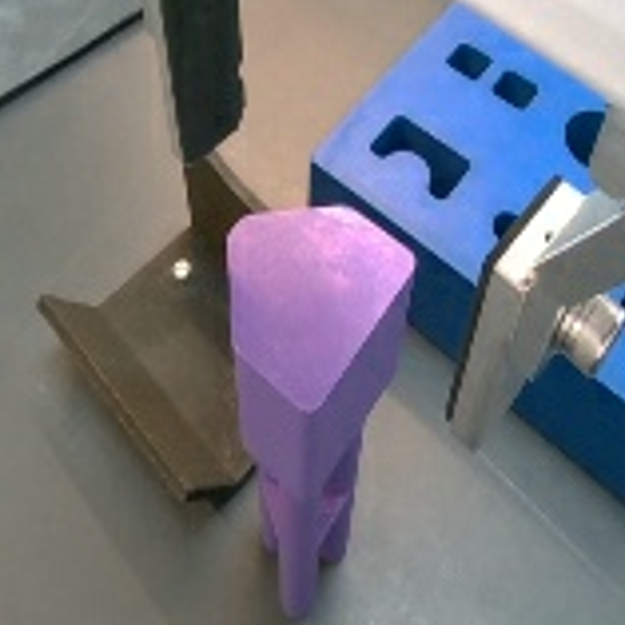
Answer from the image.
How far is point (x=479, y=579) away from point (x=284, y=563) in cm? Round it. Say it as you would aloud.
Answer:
Ten centimetres.
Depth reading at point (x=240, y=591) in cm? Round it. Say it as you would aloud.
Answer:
Twenty-eight centimetres.
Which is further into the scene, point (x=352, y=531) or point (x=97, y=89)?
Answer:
Point (x=97, y=89).
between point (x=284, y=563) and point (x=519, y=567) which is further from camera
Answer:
Point (x=519, y=567).
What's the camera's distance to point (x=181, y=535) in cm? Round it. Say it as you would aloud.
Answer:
Thirty centimetres.
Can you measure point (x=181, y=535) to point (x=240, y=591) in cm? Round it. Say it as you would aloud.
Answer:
Four centimetres.
